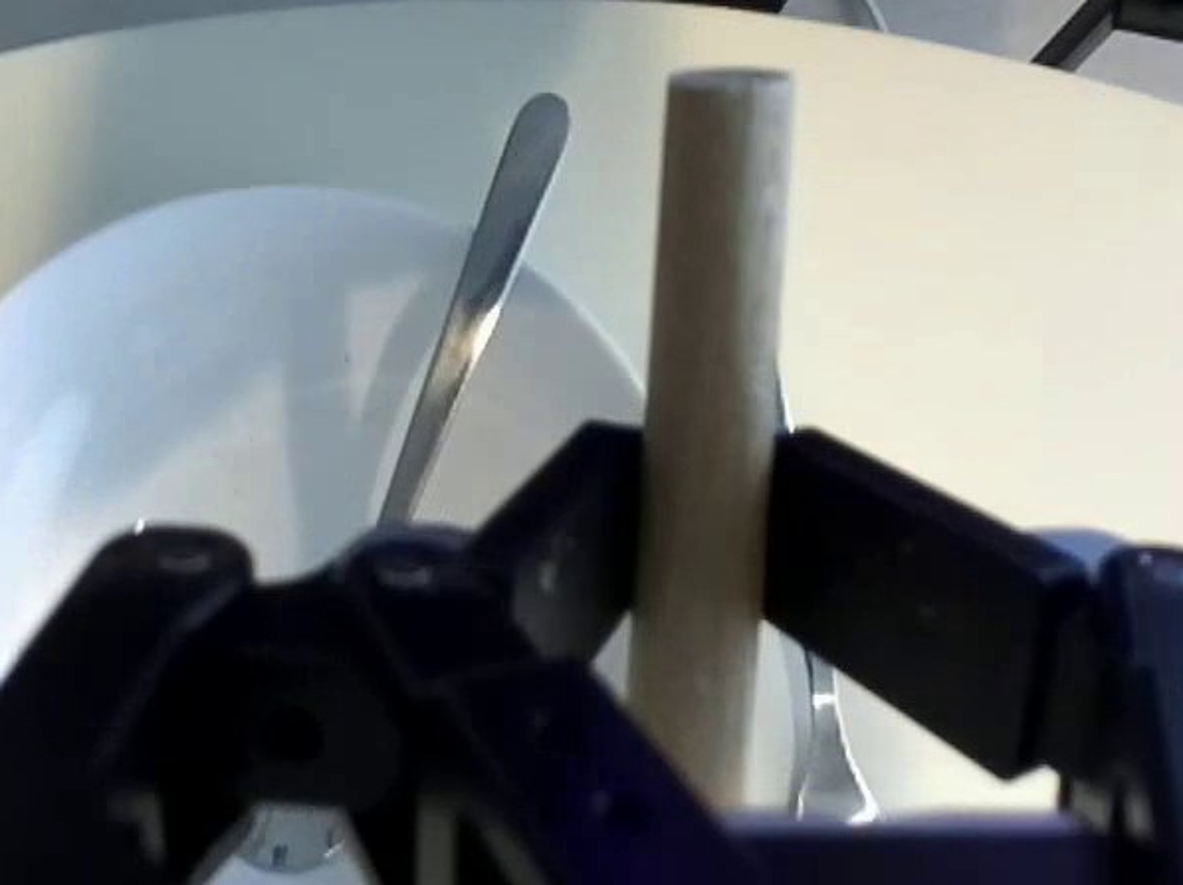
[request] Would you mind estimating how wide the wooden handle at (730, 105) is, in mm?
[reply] 13 mm
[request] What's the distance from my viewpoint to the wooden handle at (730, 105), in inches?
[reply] 5.6 in
